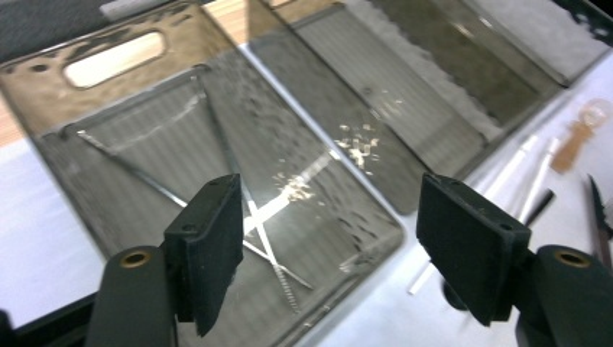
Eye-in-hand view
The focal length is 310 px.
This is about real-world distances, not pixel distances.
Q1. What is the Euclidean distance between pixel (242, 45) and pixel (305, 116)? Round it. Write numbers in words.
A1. twelve centimetres

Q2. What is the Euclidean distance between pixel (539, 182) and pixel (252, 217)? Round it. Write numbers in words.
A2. thirty-one centimetres

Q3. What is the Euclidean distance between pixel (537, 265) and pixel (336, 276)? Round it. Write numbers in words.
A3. twenty-one centimetres

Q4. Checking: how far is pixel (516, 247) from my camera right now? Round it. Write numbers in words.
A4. seven centimetres

